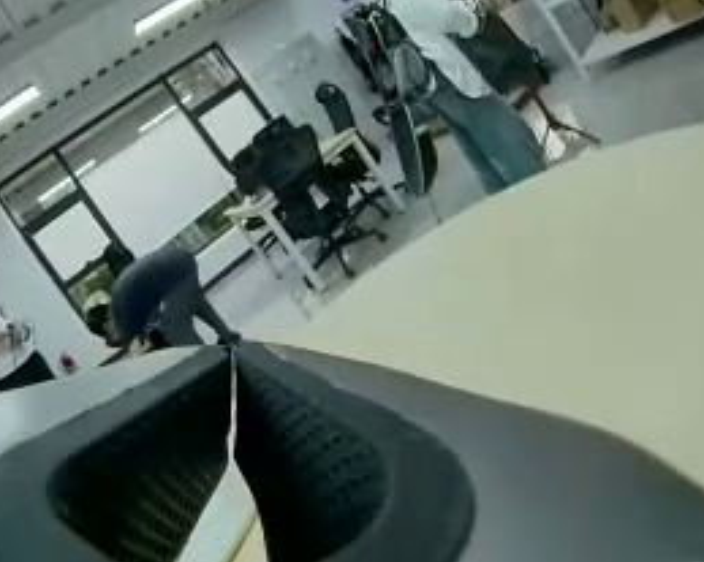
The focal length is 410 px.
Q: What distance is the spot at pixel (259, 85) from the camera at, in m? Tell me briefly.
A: The camera sees the spot at pixel (259, 85) at a depth of 4.415 m.
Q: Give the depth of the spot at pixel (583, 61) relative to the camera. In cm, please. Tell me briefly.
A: The distance between the lens and the spot at pixel (583, 61) is 267.2 cm.
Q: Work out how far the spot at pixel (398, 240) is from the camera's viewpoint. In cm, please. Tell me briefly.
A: In camera coordinates, the spot at pixel (398, 240) has a depth of 288.4 cm.
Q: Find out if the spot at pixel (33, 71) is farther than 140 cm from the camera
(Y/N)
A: Y
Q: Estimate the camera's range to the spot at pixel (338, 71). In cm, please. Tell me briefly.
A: Relative to the camera, the spot at pixel (338, 71) sits at a depth of 486.9 cm.
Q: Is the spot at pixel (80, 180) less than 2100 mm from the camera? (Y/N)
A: N
